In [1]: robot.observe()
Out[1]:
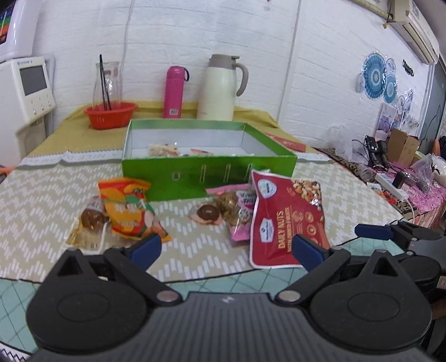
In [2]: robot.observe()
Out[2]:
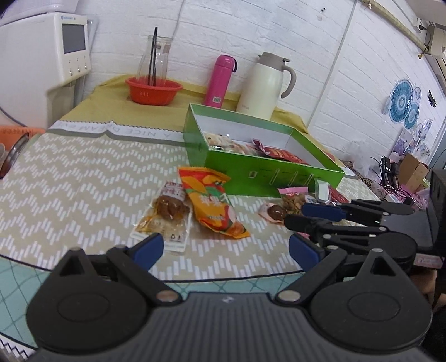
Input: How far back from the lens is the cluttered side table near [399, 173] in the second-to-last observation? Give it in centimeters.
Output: 67.1 cm
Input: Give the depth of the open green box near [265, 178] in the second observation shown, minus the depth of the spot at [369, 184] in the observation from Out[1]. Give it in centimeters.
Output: -38.2 cm
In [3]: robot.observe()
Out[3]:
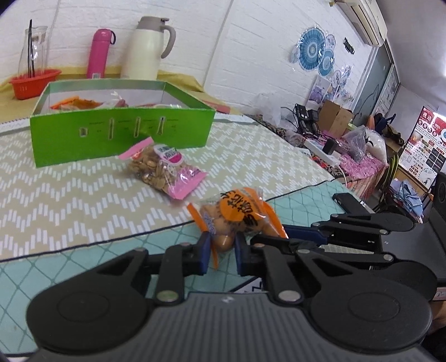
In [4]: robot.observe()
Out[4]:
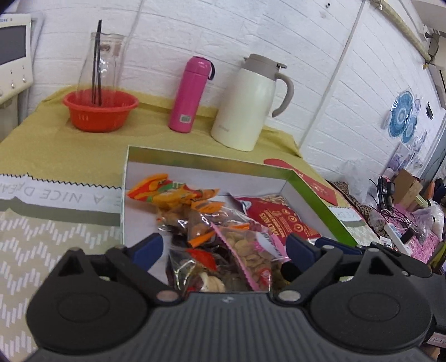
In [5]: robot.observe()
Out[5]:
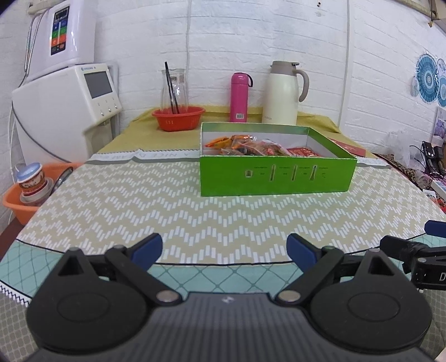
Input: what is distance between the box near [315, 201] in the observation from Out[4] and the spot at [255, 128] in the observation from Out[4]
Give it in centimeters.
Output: 28.7 cm
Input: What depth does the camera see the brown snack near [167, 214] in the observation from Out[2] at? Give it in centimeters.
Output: 22.0 cm
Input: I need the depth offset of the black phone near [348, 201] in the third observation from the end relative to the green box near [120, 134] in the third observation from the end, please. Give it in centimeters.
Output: 12.1 cm
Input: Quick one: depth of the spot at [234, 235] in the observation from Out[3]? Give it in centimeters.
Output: 15.7 cm
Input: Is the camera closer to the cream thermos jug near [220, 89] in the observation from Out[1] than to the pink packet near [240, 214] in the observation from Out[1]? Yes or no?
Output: no
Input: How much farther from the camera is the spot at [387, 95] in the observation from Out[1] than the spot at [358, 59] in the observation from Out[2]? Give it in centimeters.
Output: 32.1 cm
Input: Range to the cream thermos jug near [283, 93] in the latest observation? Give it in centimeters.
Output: 65.0 cm
